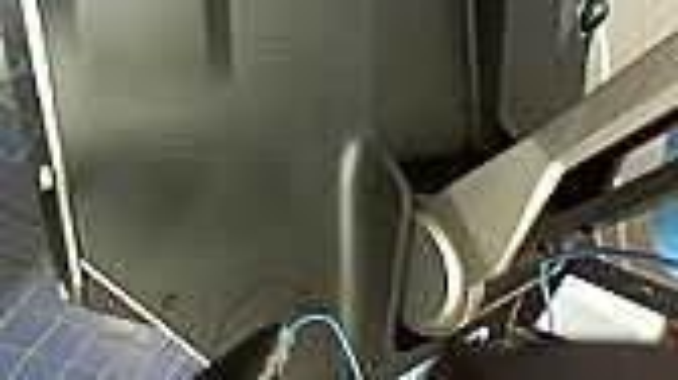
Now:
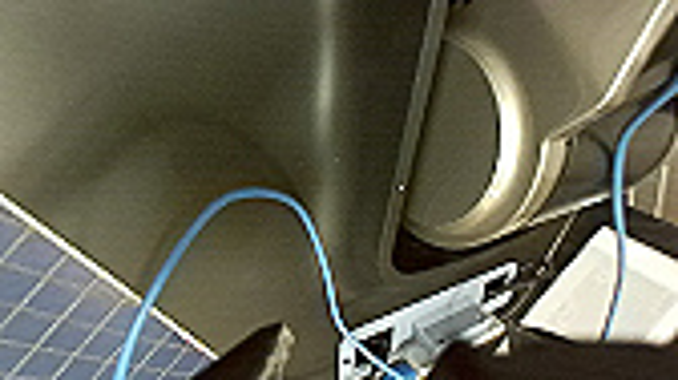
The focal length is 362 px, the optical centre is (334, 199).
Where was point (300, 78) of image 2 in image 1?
[331, 243]
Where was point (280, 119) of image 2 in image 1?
[320, 267]
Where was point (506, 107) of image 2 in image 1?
[449, 262]
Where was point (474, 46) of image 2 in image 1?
[428, 226]
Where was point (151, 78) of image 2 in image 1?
[255, 262]
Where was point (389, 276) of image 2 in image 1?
[392, 355]
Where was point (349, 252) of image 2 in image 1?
[364, 341]
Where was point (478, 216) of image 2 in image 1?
[442, 319]
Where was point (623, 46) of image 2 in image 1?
[499, 239]
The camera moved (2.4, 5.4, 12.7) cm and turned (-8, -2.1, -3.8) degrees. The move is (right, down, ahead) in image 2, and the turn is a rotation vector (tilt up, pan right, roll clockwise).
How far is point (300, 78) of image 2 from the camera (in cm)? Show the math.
Match in image 1: (331, 243)
Lens distortion: small
With the camera's turn undone = (331, 243) rotated by (8, 2.1, 3.8) degrees = (343, 192)
Shift in y = 192 - 78 = 114 px
Pixels from centre = 192 - 199 = -7 px
Depth = (focal length * move down - pixels from centre * move ahead) / shift = (362 * 5.4 - (-7) * 12.7) / 114 = (1954.8 - (-88.9)) / 114 = 2043.7 / 114 = 17.9 cm
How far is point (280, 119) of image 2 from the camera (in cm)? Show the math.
Match in image 1: (320, 267)
Lens distortion: small
With the camera's turn undone = (320, 267) rotated by (8, 2.1, 3.8) degrees = (331, 215)
Shift in y = 215 - 119 = 96 px
Pixels from centre = 215 - 199 = 16 px
Depth = (focal length * move down - pixels from centre * move ahead) / shift = (362 * 5.4 - 16 * 12.7) / 96 = (1954.8 - 203.2) / 96 = 1751.6 / 96 = 18.2 cm
